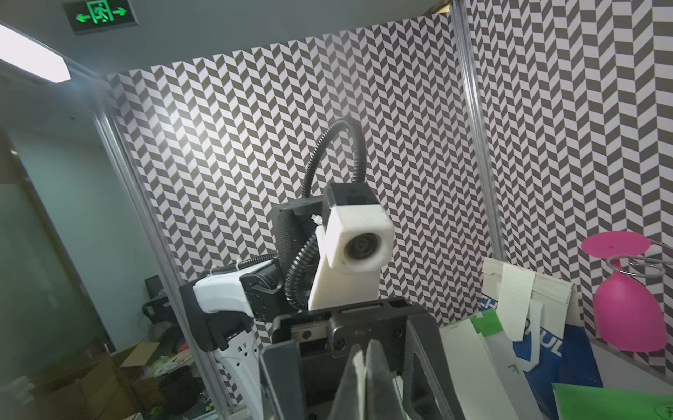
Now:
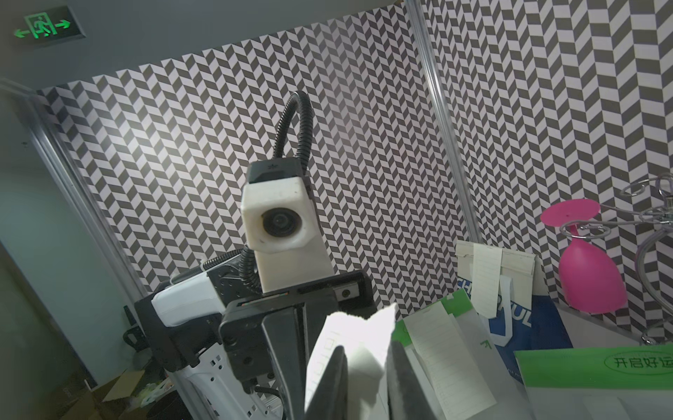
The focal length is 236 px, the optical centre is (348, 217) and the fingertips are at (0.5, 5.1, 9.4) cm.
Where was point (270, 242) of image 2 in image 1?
[349, 263]
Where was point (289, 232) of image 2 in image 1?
[366, 255]
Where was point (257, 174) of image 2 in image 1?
[342, 197]
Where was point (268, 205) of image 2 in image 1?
[362, 230]
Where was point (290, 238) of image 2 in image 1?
[366, 261]
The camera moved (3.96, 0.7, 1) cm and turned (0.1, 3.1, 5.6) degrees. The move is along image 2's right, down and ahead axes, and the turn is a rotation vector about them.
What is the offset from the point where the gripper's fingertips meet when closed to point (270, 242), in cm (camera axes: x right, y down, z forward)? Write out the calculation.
In image 1: (349, 263)
Lens distortion: small
With the camera's turn undone = (349, 263) rotated by (-0.1, -3.1, -5.6) degrees = (341, 264)
Parallax in x = 341 - 270 = 71 px
Pixels from centre = 341 - 348 = -7 px
Depth = (focal length × move right - pixels from centre × move ahead) / parallax = (236 × 3.96 - (-7) × 1) / 71 = (934.56 - (-7)) / 71 = 941.56 / 71 = 13.3 cm
Right of the camera = (x - centre x) × depth / focal length = (270 - 348) × 13.3 / 236 = -4.4 cm
Down from the camera = (y - centre y) × depth / focal length = (242 - 217) × 13.3 / 236 = 1.4 cm
From the fingertips = (right, down, depth) - fingertips = (-4.4, 1.4, 13.3) - (0.5, 5.1, 9.4) = (-4.9, -3.7, 3.9) cm
If I closed now, would that point be between the fingertips? no
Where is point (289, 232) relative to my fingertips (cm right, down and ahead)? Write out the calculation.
In image 1: (366, 255)
Lens distortion: small
With the camera's turn undone = (366, 255) rotated by (-0.1, -3.1, -5.6) degrees = (357, 254)
Parallax in x = 357 - 289 = 68 px
Pixels from centre = 357 - 348 = 9 px
Depth = (focal length × move right - pixels from centre × move ahead) / parallax = (236 × 3.96 - 9 × 1) / 68 = (934.56 - 9) / 68 = 925.56 / 68 = 13.6 cm
Right of the camera = (x - centre x) × depth / focal length = (289 - 348) × 13.6 / 236 = -3.4 cm
Down from the camera = (y - centre y) × depth / focal length = (232 - 217) × 13.6 / 236 = 0.9 cm
From the fingertips = (right, down, depth) - fingertips = (-3.4, 0.9, 13.6) - (0.5, 5.1, 9.4) = (-3.9, -4.2, 4.2) cm
If I closed now, would that point be between the fingertips? no
